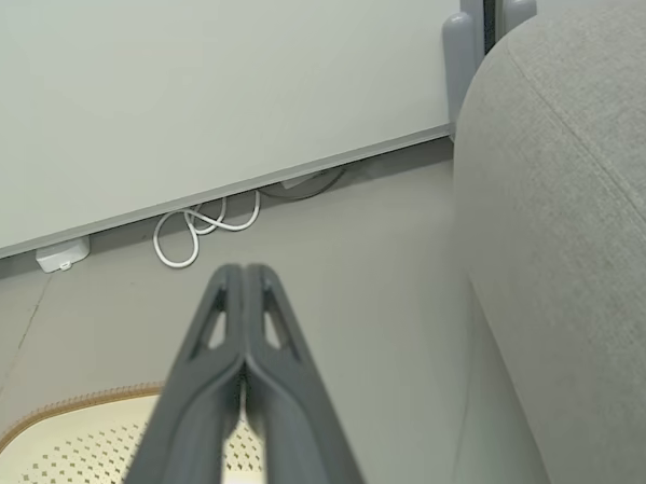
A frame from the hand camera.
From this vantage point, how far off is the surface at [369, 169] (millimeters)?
924 millimeters or so.
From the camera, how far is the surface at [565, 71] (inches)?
Close to 14.7 inches.
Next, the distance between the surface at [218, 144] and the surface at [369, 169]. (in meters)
About 0.271 meters, straight-line.
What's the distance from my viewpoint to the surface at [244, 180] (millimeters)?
It's about 845 millimeters away.
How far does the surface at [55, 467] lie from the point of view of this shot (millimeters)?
510 millimeters, roughly.
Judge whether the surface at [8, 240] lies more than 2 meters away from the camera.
no
